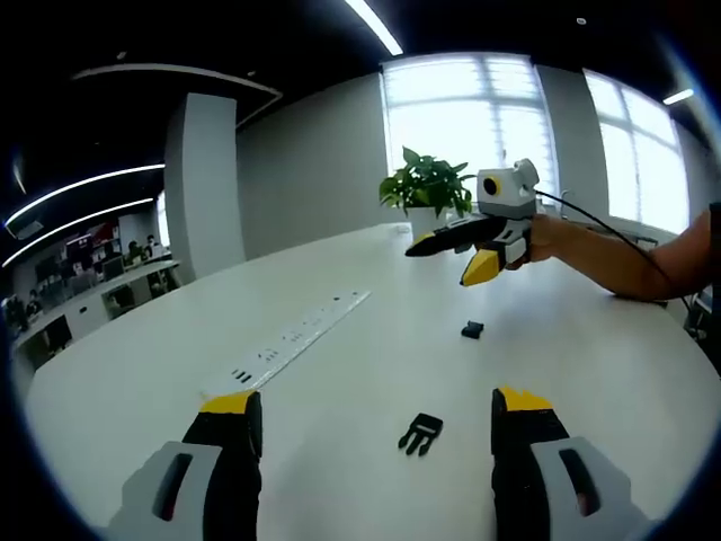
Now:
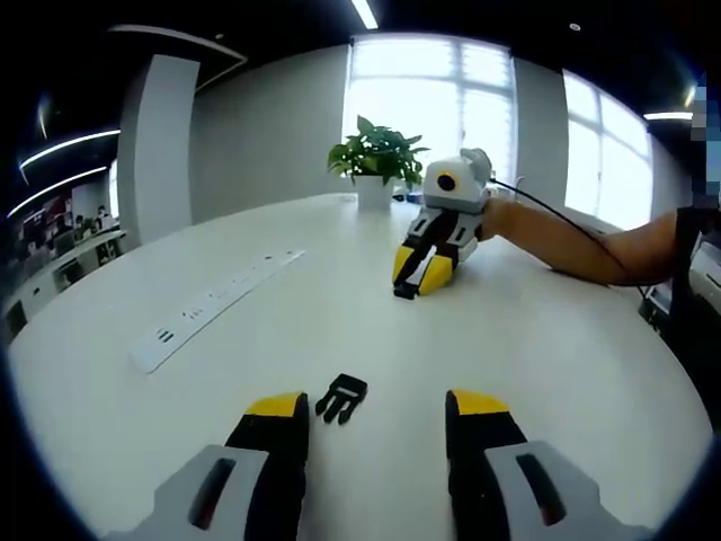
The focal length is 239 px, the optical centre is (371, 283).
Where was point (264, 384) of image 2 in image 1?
[347, 424]
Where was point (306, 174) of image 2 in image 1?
[357, 205]
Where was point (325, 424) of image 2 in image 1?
[406, 456]
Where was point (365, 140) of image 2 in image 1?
[413, 171]
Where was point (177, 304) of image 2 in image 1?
[248, 345]
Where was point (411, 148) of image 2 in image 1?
[459, 176]
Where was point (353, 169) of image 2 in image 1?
[404, 201]
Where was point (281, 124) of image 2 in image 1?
[326, 158]
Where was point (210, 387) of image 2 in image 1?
[293, 426]
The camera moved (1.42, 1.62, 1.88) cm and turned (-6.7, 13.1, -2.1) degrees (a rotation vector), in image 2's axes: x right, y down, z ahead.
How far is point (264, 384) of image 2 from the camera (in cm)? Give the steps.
In image 1: (347, 424)
Lens distortion: too large to triangulate
Estimated depth ≈ 13.2 cm
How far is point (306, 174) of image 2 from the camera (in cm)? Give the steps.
In image 1: (357, 205)
Lens distortion: too large to triangulate
Estimated depth ≈ 216.7 cm
